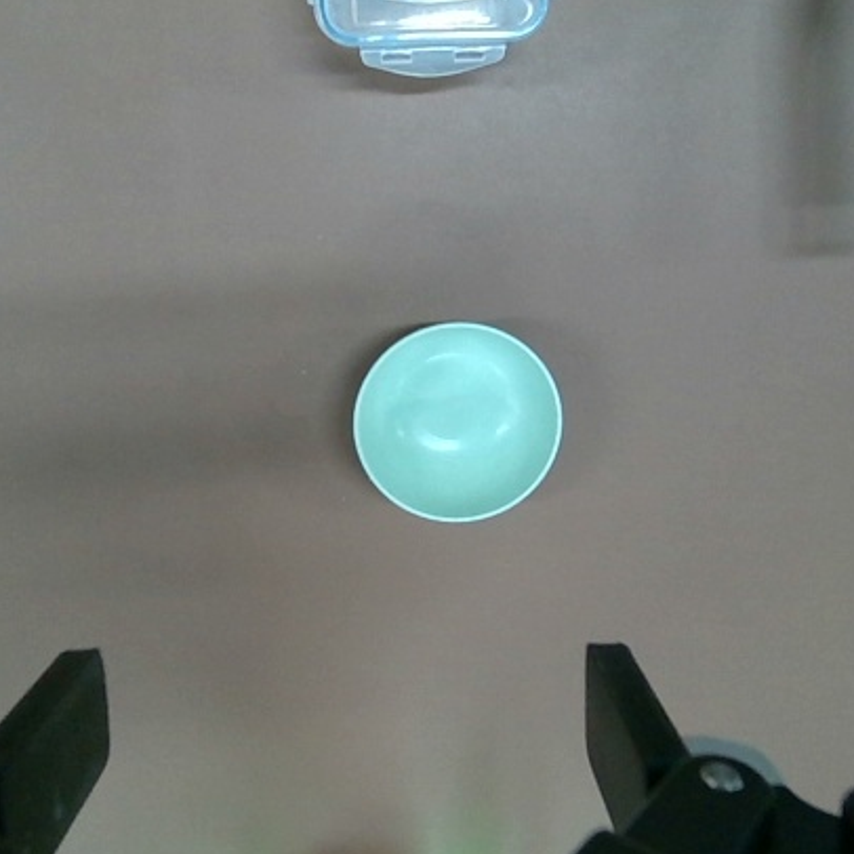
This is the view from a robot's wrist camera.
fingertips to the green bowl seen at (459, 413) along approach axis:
0.40 metres
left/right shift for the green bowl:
0.06 metres to the right
